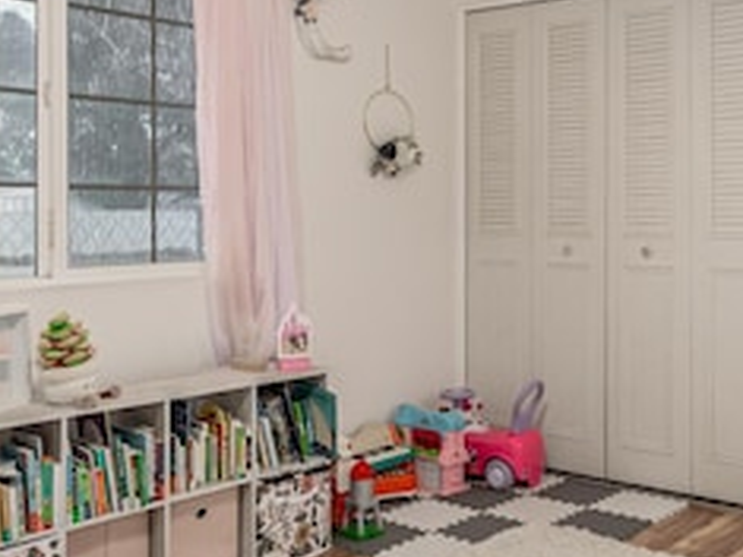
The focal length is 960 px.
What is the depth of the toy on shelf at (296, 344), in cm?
328.5
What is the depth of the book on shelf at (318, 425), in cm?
330.1
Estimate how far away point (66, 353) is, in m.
2.705
